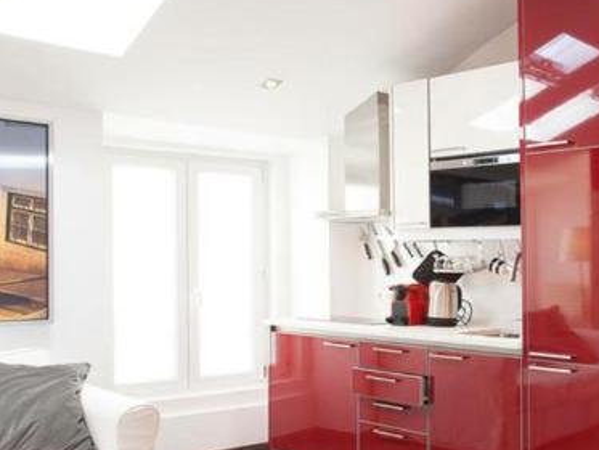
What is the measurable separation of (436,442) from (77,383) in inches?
62.5

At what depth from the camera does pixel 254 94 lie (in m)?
4.33

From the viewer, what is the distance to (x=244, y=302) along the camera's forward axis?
5.20 meters

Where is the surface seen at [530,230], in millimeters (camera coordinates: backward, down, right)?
(-3032, 24, 945)

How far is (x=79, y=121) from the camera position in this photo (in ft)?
13.9

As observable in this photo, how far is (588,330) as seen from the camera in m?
2.80

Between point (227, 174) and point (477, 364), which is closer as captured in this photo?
point (477, 364)

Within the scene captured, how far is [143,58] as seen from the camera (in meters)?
3.86

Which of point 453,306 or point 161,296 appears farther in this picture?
point 161,296

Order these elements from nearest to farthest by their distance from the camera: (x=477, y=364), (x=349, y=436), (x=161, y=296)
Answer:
(x=477, y=364) < (x=349, y=436) < (x=161, y=296)

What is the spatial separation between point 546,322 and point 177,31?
2.13m

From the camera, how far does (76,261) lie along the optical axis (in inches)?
165

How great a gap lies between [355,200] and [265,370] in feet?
4.30

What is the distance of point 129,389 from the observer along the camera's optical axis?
4.70m

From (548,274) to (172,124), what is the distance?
246 cm

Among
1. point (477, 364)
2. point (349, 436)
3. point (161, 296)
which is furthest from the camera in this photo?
point (161, 296)

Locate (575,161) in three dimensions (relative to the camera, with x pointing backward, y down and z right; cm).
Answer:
(-288, -24, 107)

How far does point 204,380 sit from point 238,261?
0.81 metres

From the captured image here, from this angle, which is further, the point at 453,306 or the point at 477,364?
the point at 453,306

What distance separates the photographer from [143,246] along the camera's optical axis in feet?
15.8

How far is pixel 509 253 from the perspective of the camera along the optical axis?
3928 mm

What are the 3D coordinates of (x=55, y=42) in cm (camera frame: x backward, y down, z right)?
(-370, -82, -109)

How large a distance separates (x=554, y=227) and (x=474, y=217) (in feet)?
2.34
